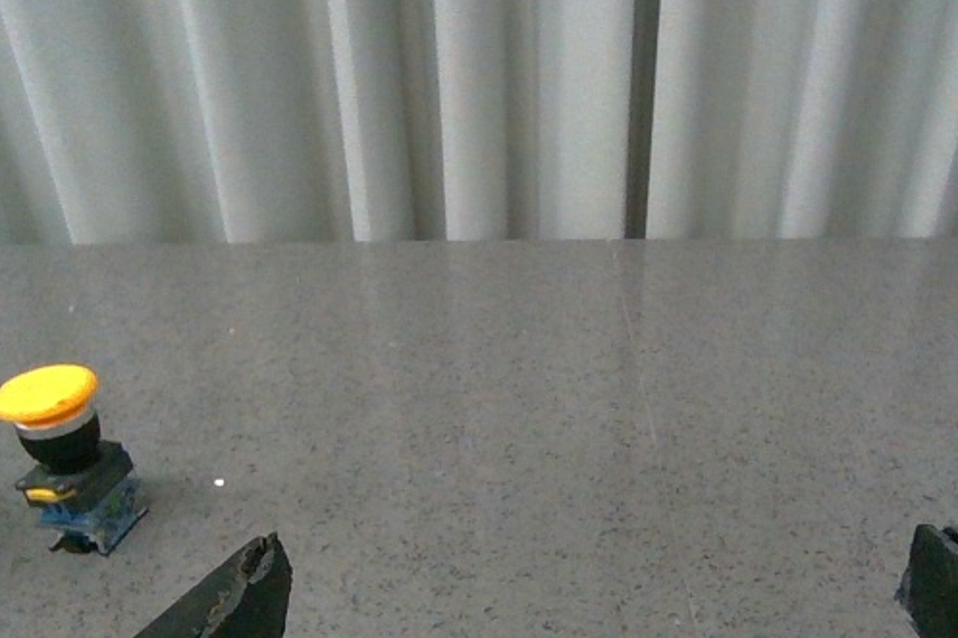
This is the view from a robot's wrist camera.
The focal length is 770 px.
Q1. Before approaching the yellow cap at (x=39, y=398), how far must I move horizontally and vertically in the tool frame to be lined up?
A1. left 0.195 meters, down 0.086 meters

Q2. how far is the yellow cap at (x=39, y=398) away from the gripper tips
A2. roughly 0.280 meters

